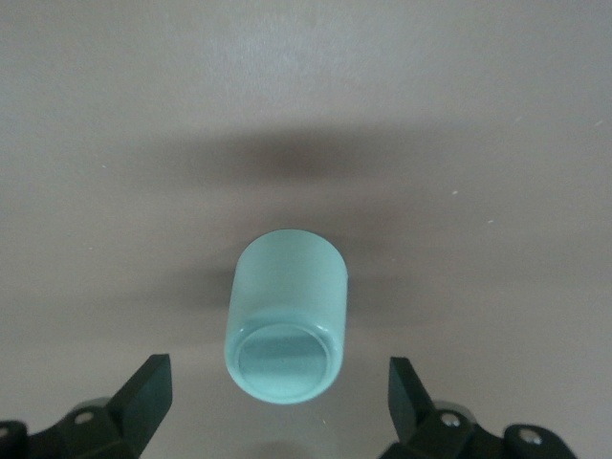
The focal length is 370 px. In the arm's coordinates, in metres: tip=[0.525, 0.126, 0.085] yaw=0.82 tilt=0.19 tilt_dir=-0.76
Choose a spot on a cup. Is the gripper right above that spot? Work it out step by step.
Cup: pixel (287, 316)
Where the gripper would land: (284, 357)
Gap right in the picture ≈ 0.002 m
Gap up in the picture ≈ 0.021 m
Picture right, in the arm's axes = (cos(yaw), sin(yaw)) = (cos(0.82), sin(0.82)) = (0.682, 0.731)
Picture up, in the arm's axes = (-sin(yaw), cos(yaw)) = (-0.731, 0.682)
Move = gap right · picture right + gap up · picture up = 0.002 · (0.682, 0.731) + 0.021 · (-0.731, 0.682) = (-0.014, 0.016) m
Goal = tip + move = (0.525, 0.126) + (-0.014, 0.016) = (0.511, 0.142) m
Length of the move = √((-0.014)² + 0.016²) = 0.021 m
Lined up (within 0.02 m)? 0.021 ≥ 0.02, so no
